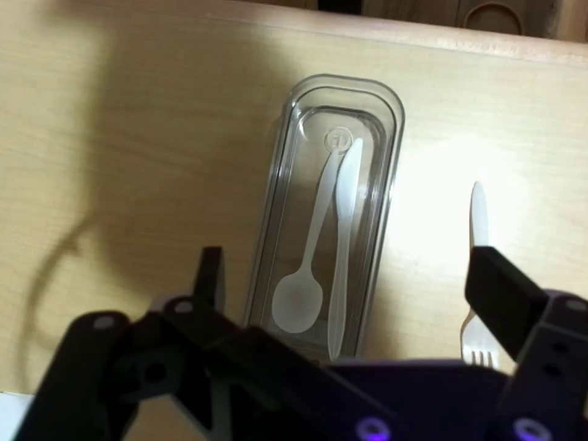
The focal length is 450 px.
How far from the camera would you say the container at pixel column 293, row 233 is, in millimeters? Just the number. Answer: 350
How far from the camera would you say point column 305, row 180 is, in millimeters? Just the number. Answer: 354
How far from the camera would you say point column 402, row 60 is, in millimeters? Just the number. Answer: 361
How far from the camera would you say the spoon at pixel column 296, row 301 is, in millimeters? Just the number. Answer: 338
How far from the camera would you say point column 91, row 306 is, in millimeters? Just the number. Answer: 360
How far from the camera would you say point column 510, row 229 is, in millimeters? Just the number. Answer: 343
